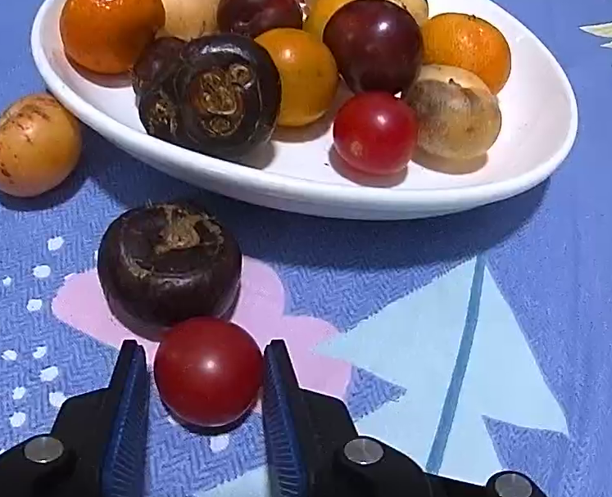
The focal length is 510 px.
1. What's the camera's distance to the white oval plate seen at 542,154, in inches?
7 in
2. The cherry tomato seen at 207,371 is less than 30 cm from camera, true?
Yes
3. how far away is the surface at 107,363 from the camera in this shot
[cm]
13 cm
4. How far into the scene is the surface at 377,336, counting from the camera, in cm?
15 cm
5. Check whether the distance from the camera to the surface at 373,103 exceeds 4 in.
Yes
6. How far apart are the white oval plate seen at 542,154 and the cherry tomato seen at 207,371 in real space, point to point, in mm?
147 mm
